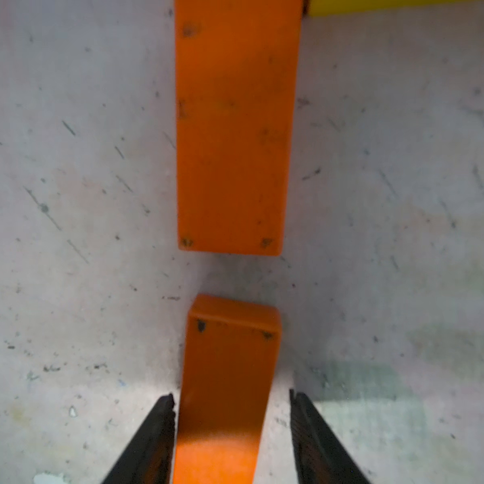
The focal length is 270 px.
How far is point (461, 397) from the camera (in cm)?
9.5
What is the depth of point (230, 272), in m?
0.094
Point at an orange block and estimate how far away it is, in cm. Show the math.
Position in the image: (207, 414)
Endpoints: (181, 388), (267, 396)
Span in the image = sqrt((267 - 181)^2 + (396 - 388)^2) = 86 px
Real span: about 2.5 cm
Distance = focal length * real span / span in the image = 270 * 2.5 / 86 = 7.8 cm
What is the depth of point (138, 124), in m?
0.086
